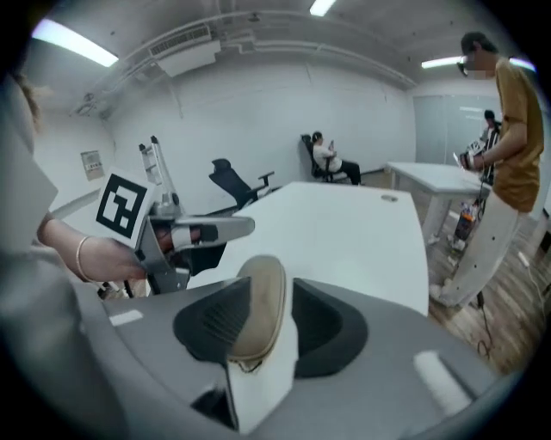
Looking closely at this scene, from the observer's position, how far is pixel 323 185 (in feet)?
2.050

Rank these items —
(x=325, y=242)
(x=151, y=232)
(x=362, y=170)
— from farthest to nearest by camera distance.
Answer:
(x=362, y=170), (x=325, y=242), (x=151, y=232)

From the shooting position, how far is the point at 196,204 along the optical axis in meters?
2.414

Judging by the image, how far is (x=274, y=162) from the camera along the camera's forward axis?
2394 millimetres

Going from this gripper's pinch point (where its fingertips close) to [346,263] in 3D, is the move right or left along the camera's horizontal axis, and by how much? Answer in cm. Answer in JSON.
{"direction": "right", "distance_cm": 15.1}

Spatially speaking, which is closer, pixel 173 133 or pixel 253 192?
pixel 253 192

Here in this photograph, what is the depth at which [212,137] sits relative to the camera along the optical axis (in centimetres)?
198.8

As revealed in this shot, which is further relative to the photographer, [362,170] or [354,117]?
[362,170]

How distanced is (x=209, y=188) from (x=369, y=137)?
152.07 inches

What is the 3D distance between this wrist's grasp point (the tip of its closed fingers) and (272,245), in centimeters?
21.5

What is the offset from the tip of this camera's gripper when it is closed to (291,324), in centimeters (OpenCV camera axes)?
(3.5, 10.3, 4.7)

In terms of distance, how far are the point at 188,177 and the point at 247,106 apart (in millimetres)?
1673

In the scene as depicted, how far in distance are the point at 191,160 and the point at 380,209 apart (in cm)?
268.9

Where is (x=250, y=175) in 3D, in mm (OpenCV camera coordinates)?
(-420, -763, 2411)

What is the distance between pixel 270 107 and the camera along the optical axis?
195.7 cm

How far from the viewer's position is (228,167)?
1.597 metres

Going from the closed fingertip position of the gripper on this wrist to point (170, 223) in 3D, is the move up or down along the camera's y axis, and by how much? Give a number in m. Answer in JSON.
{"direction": "up", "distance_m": 0.046}

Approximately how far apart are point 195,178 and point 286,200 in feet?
7.659

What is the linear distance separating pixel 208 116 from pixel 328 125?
2.304 meters

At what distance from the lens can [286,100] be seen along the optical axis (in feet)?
6.366

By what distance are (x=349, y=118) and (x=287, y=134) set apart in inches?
60.93

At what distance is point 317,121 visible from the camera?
7.171 ft

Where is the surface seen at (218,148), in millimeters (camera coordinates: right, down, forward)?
(-961, -1207, 2085)

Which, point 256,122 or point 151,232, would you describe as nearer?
point 151,232

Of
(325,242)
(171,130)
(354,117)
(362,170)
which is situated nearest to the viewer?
(325,242)

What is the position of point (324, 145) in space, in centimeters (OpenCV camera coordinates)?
(107.9, -145.5, 241.1)

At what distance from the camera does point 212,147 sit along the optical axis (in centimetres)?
205.6
